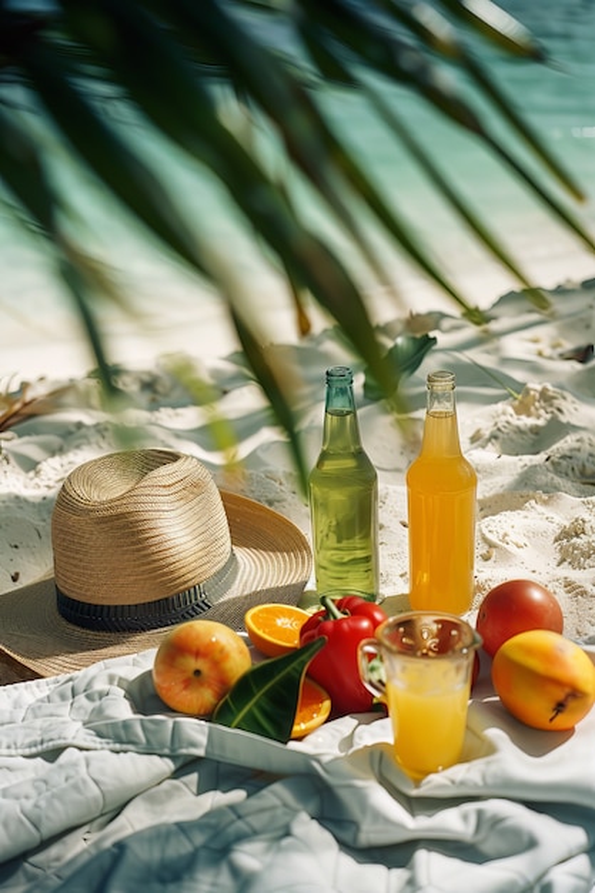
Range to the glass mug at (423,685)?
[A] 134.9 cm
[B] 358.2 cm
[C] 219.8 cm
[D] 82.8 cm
[A] 134.9 cm
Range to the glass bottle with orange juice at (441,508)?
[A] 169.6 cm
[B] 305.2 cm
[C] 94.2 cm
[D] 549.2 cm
[A] 169.6 cm
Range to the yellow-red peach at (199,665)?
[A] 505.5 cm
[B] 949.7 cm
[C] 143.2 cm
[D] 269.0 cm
[C] 143.2 cm
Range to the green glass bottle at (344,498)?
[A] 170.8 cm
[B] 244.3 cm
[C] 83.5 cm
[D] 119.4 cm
[A] 170.8 cm
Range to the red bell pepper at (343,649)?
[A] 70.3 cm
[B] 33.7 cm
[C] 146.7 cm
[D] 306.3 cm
[C] 146.7 cm
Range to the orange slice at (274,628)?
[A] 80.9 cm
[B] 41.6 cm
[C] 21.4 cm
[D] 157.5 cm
[D] 157.5 cm
